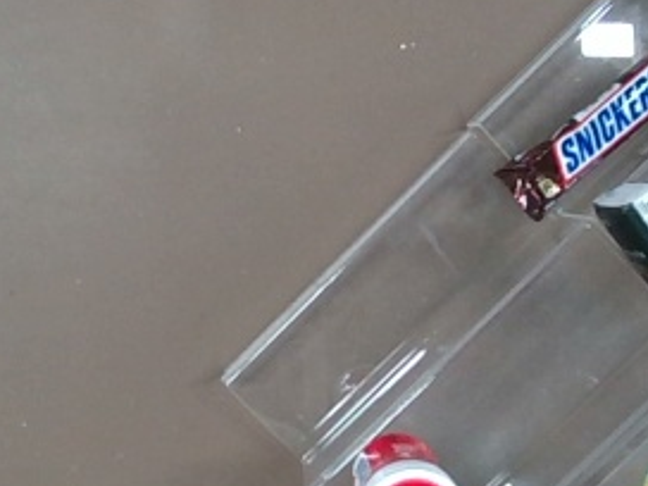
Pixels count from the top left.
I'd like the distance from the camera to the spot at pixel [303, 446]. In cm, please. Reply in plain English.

The distance from the camera to the spot at pixel [303, 446] is 62.3 centimeters.

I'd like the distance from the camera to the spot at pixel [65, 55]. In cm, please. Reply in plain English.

The distance from the camera to the spot at pixel [65, 55] is 60.7 centimeters.

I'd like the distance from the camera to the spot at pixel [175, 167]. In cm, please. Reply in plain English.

The distance from the camera to the spot at pixel [175, 167] is 61.3 centimeters.

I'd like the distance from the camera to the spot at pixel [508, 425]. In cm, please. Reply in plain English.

The distance from the camera to the spot at pixel [508, 425] is 62.4 centimeters.

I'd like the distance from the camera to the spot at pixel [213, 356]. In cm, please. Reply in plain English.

The distance from the camera to the spot at pixel [213, 356] is 62.1 centimeters.

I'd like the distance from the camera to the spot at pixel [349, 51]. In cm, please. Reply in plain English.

The distance from the camera to the spot at pixel [349, 51] is 61.4 centimeters.

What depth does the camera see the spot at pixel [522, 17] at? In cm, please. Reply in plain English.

The depth of the spot at pixel [522, 17] is 61.7 centimeters.

